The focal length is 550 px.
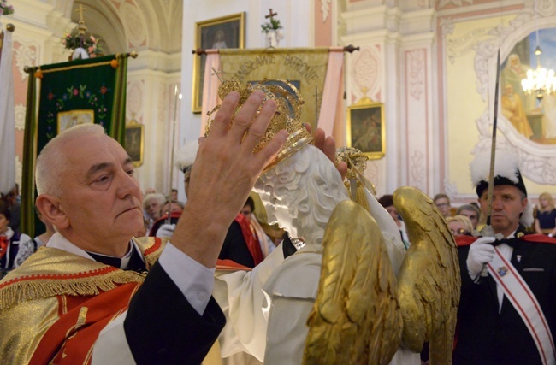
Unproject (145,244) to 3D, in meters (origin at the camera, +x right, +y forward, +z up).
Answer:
(-0.51, 2.11, -0.24)

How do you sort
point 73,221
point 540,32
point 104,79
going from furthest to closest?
point 540,32 → point 104,79 → point 73,221

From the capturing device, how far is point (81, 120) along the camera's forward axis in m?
4.85

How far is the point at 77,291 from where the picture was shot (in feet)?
5.25

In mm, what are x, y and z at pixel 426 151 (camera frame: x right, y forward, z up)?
(3579, 13164, 743)

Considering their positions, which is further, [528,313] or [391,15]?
[391,15]

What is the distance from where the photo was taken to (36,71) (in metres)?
5.04

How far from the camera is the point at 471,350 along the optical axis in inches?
114

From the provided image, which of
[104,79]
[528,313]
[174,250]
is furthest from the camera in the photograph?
[104,79]

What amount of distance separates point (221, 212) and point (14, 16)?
9745mm

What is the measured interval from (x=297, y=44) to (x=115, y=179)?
5.52m

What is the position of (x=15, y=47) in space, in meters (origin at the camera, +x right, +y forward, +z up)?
(-4.47, 9.30, 2.30)

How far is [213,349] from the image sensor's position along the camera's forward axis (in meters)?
1.76

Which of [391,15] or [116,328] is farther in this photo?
[391,15]

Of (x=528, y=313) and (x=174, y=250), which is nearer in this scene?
(x=174, y=250)

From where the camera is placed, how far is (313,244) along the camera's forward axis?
136 cm

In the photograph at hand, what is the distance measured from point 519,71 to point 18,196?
11.3 metres

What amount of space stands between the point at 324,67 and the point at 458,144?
8403mm

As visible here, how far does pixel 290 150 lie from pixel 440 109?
12884 millimetres

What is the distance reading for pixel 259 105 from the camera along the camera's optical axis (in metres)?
1.07

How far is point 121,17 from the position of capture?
1482 cm

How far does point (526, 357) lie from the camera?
281 cm

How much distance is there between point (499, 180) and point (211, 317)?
266cm
